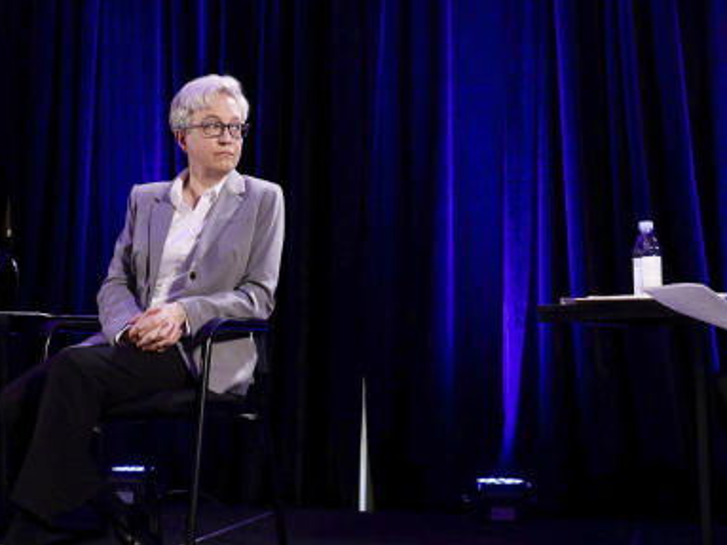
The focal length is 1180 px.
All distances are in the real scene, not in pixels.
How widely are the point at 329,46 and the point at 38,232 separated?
1351 mm

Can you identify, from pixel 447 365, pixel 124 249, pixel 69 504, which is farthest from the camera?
pixel 447 365

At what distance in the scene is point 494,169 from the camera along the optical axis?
4.21m

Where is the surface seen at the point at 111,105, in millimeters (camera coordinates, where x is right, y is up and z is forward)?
(-995, 656, 4579)

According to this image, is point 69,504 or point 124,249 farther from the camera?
point 124,249

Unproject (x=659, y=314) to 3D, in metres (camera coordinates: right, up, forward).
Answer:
(0.53, -0.08, 2.18)

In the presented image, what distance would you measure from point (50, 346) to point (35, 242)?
1464 millimetres

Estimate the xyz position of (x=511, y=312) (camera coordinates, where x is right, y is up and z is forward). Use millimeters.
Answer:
(509, -141, 4158)

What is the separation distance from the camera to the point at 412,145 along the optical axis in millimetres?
4254

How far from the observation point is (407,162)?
427 centimetres

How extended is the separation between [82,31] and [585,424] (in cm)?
248

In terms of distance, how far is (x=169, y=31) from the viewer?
457 centimetres

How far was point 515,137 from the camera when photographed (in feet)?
13.7

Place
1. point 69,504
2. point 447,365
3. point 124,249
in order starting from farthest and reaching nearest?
point 447,365, point 124,249, point 69,504

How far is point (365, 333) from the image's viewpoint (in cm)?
419

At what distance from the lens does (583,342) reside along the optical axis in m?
4.03

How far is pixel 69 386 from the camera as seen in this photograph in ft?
7.73

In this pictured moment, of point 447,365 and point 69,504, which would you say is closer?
point 69,504

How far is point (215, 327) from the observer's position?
247 cm

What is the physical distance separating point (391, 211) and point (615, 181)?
776 mm

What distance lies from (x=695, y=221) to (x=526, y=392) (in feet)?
2.60

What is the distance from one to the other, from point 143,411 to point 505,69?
7.37 ft
